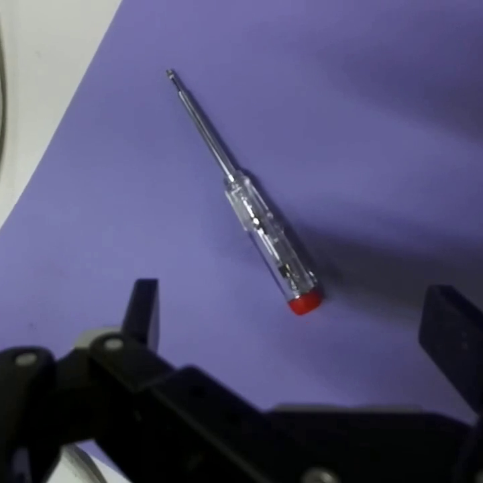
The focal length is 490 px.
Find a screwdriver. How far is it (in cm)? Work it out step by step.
Position in the image: (269, 234)
Edges: (171, 69), (313, 309)
Apparent size = √((313 - 171)² + (309 - 69)²) = 279 px
Actual size ≈ 14.0 cm
Distance from the camera = focal length × actual size / apparent size = 490 × 14.0 / 279 = 24.6 cm
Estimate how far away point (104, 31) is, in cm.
26.1
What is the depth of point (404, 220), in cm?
23.0
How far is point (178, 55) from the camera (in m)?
0.252
